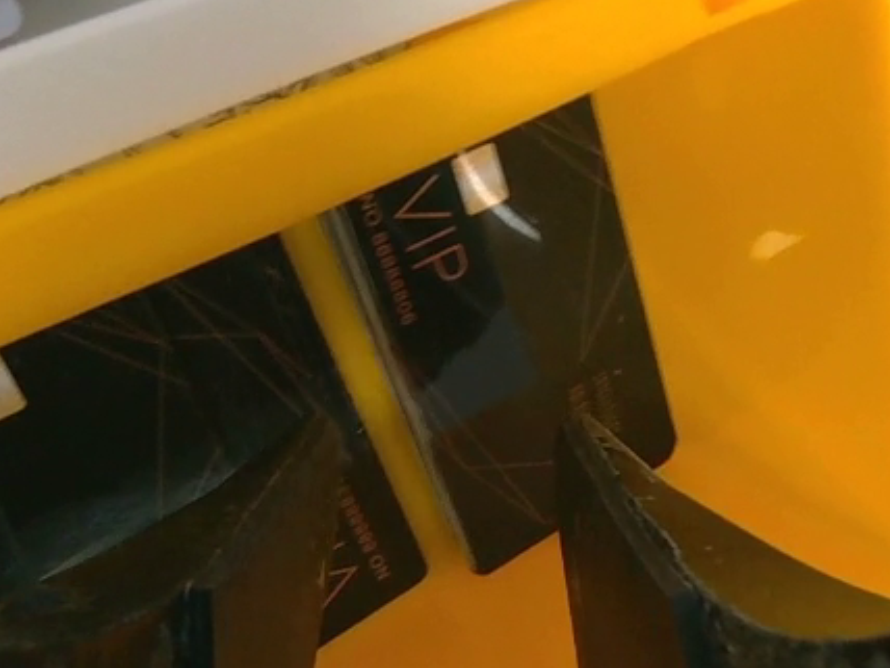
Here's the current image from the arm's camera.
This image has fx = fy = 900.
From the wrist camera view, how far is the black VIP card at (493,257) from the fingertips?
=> 1.5 in
